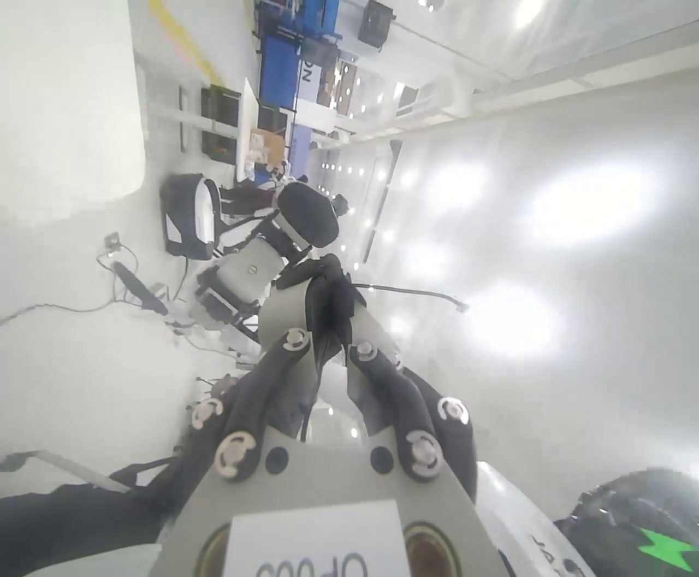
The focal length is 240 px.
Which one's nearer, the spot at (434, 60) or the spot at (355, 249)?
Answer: the spot at (434, 60)
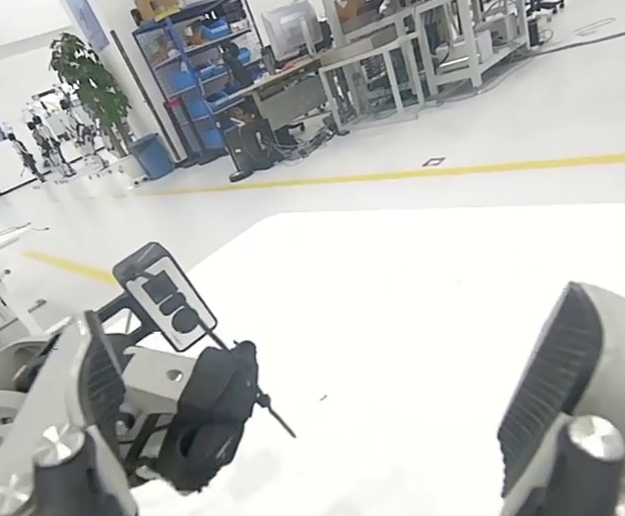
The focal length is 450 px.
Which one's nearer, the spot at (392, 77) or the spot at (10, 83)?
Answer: the spot at (392, 77)
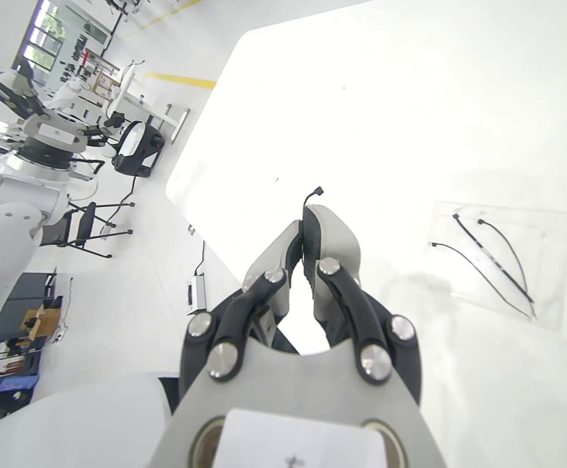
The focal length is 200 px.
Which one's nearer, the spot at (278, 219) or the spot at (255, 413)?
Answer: the spot at (255, 413)
